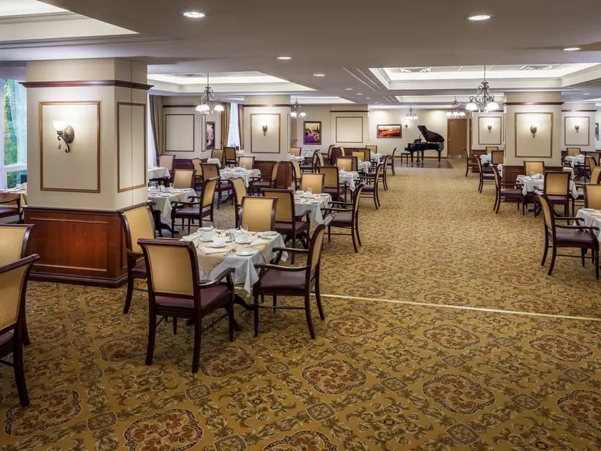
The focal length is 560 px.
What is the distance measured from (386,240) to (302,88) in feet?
22.0

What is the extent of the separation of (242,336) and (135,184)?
285 centimetres

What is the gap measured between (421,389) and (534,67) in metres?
9.85

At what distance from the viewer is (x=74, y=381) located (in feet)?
12.8

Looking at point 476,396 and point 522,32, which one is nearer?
point 476,396

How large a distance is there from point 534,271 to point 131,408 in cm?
516

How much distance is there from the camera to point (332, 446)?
3.07 meters

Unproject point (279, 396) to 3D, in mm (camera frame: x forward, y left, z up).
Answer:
(3658, 139, -1122)

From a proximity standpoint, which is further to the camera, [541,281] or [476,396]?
[541,281]

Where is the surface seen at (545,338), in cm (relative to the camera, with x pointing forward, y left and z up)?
(462, -206, -95)

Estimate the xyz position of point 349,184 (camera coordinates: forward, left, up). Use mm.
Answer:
(12322, -1100, 918)

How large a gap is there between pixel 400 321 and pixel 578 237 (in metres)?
2.89

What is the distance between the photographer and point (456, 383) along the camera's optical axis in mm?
3816

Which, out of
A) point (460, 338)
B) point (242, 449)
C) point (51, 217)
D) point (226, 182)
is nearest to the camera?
point (242, 449)

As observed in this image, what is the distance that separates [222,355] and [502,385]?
2068 mm

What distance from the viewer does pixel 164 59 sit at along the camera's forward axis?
21.9ft

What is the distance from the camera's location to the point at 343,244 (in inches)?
334

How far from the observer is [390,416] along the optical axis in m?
3.38

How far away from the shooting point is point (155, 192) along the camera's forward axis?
9.10m

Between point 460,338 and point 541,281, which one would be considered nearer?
point 460,338

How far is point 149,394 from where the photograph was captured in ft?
12.2

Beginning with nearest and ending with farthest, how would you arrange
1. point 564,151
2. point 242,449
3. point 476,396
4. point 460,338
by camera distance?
point 242,449 < point 476,396 < point 460,338 < point 564,151

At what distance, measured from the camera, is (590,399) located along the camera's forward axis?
3.57m
